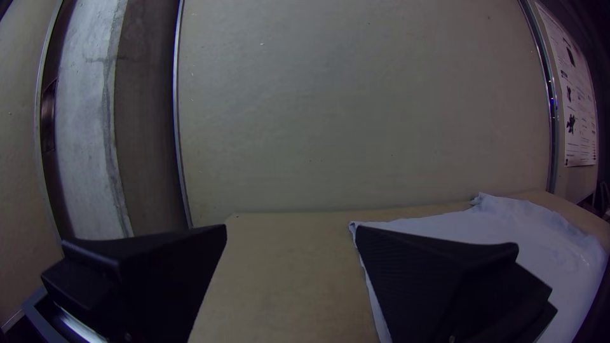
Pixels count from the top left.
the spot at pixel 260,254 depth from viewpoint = 35.4 centimeters.
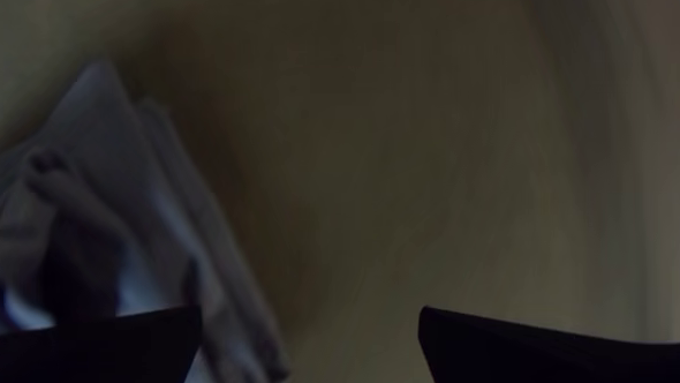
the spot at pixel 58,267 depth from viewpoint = 11.2 centimeters.
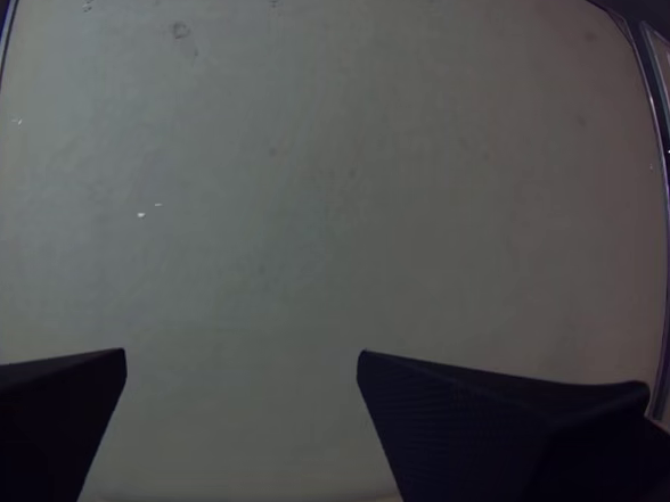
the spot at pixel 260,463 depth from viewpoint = 54.4 centimeters.
